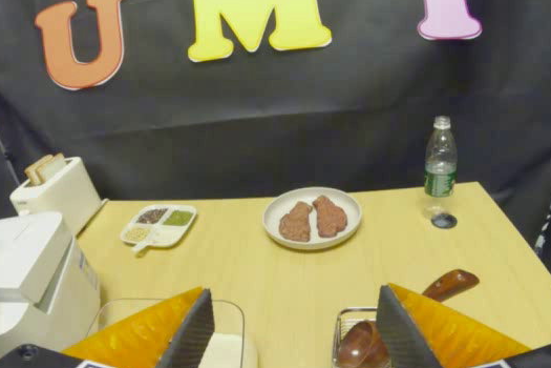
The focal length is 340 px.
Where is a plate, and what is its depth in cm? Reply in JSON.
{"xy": [305, 193], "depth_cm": 75.9}
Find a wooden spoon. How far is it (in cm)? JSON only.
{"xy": [361, 351], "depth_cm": 29.7}
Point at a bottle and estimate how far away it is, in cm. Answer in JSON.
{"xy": [441, 151], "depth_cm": 57.8}
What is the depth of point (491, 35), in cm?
71.0
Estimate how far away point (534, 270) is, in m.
0.425
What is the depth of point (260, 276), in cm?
54.0
